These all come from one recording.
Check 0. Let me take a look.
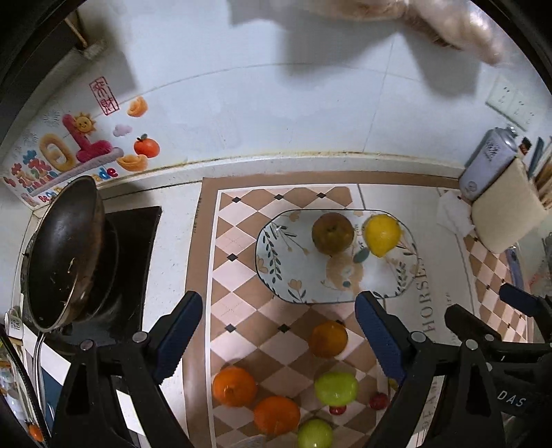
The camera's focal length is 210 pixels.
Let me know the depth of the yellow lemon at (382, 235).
approximately 30.0 centimeters
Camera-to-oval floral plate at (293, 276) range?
approximately 33.0 centimeters
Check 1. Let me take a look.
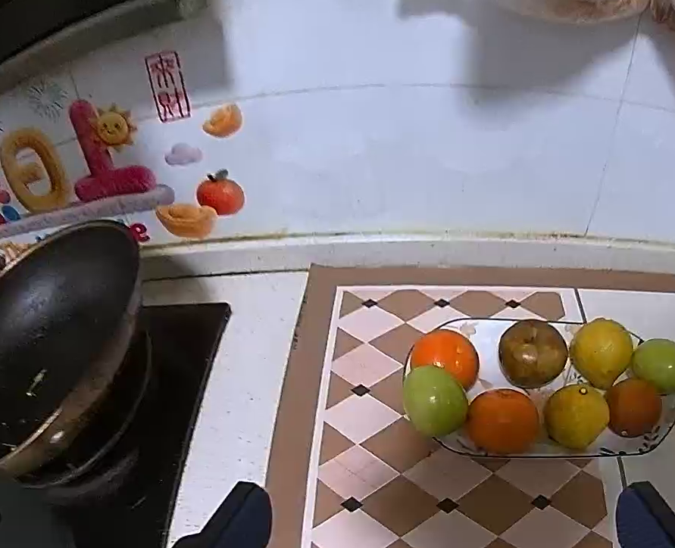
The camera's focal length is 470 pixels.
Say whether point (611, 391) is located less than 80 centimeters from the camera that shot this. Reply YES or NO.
YES
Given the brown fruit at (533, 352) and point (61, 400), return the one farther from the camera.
the brown fruit at (533, 352)
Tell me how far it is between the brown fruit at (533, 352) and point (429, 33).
approximately 31.5 centimeters
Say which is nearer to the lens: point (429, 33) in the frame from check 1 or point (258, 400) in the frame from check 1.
point (429, 33) in the frame from check 1
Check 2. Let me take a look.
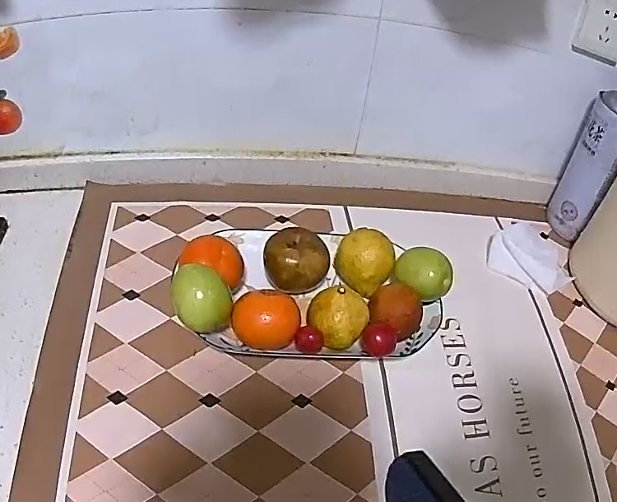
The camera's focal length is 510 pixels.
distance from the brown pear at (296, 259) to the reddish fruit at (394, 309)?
approximately 10.4 centimeters
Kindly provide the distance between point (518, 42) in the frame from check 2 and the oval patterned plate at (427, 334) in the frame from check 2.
approximately 37.2 centimeters
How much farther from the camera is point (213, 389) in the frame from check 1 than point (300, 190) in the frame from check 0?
7.1 centimeters
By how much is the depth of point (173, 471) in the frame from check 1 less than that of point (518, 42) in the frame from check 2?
13.7 centimeters
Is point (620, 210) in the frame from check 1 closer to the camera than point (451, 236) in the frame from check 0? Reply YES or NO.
NO
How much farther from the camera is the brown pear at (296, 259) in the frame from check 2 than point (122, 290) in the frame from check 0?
15.7 centimeters
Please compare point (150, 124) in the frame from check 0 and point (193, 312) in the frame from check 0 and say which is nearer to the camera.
point (193, 312) in the frame from check 0
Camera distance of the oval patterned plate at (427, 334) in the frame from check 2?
approximately 48.9 centimeters
